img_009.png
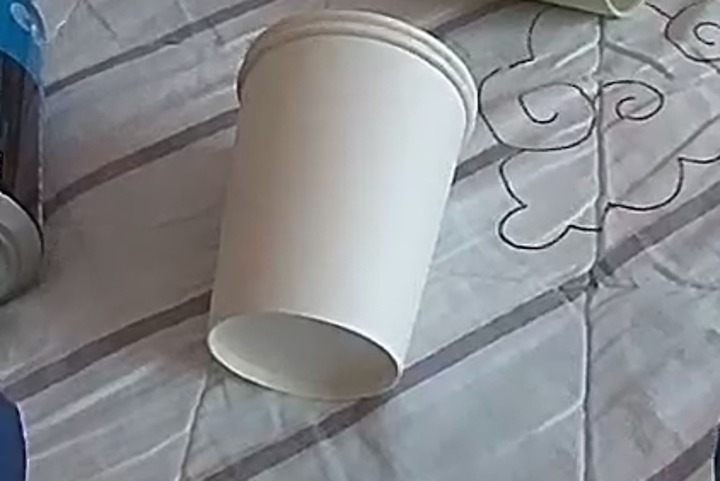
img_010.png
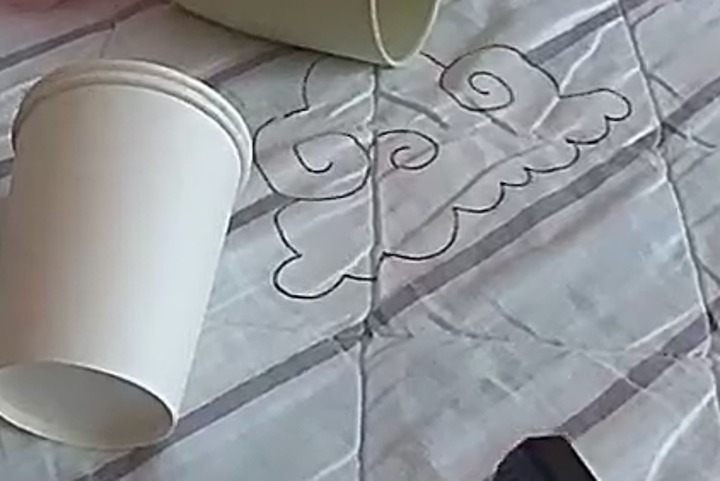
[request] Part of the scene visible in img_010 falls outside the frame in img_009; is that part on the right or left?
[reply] right
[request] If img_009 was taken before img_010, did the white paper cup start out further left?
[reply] no
